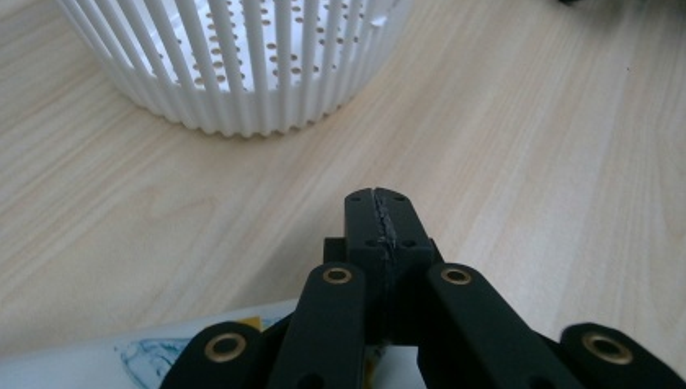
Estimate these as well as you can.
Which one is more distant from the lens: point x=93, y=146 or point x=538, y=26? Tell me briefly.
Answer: I think point x=538, y=26.
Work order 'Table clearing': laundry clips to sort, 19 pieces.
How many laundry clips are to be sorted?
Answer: 19 pieces
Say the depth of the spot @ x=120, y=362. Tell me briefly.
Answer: The depth is 9.1cm.
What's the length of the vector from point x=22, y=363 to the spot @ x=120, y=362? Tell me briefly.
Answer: Around 4.0cm, point to point.
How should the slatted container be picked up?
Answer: Grip it gently by its rim or a slat so the thin sides don't bend.
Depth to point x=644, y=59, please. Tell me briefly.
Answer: 20.2cm from the camera.
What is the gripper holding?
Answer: Nothing, its jaws are closed.
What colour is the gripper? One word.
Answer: Black
